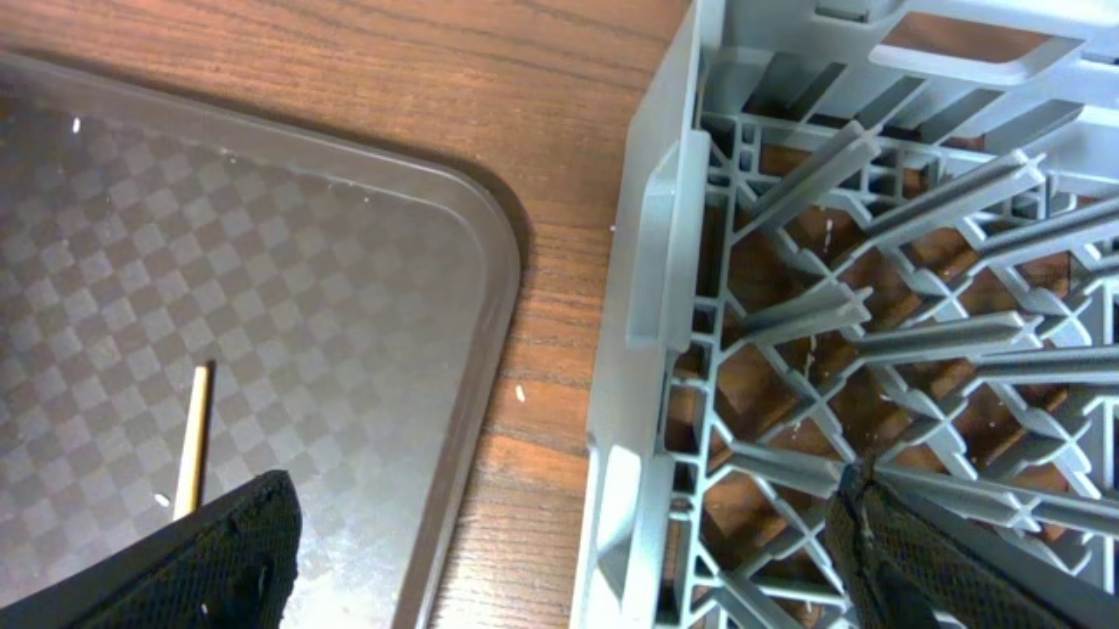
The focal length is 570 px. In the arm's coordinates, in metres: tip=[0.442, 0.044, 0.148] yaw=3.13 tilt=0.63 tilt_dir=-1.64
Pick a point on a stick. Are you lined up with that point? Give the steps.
Stick: pixel (200, 393)
Going straight down, the gripper lands at: (540, 461)
Gap right in the picture ≈ -0.147 m
Gap up in the picture ≈ 0.026 m
Picture right, in the arm's axes = (cos(yaw), sin(yaw)) = (cos(3.13), sin(3.13)) = (-1.000, 0.012)
Picture up, in the arm's axes = (-sin(yaw), cos(yaw)) = (-0.012, -1.000)
Move = gap right × picture right + gap up × picture up = -0.147 × (-1.000, 0.012) + 0.026 × (-0.012, -1.000) = (0.147, -0.028) m
New position = tip + move = (0.442, 0.044) + (0.147, -0.028) = (0.589, 0.016) m
Length of the move = √(0.147² + (-0.028)²) = 0.150 m
Lined up (within 0.02 m)? 0.150 ≥ 0.02, so no
